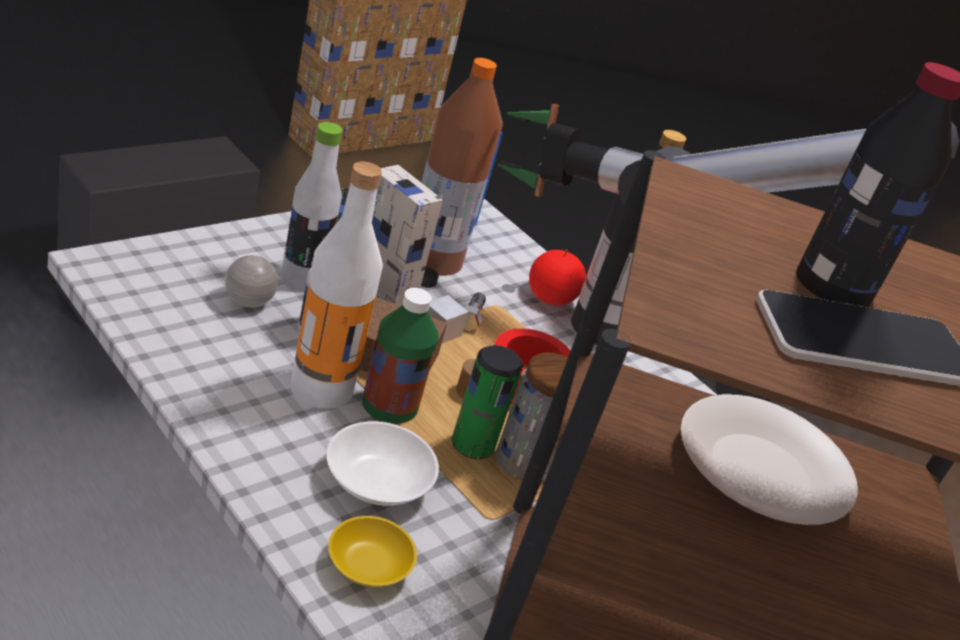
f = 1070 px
<question>How far away from the viewer does pixel <811, 78> sit?</question>
<answer>482 centimetres</answer>
<question>The cap at <429, 278>: how much farther than the plate at <769, 459>?</question>
<answer>51 centimetres</answer>
<question>Let me know the depth of pixel <333, 450>.</question>
<answer>116 centimetres</answer>
<question>Say which is nearer to the lens: the bottle at <340, 300> or pixel <97, 148>.</question>
<answer>the bottle at <340, 300></answer>
<question>how far is it the bottle at <340, 300> to the cap at <429, 278></question>
<answer>35 centimetres</answer>
<question>I want to know how far pixel <393, 420> is from the plate at <769, 459>.</question>
<answer>45 centimetres</answer>
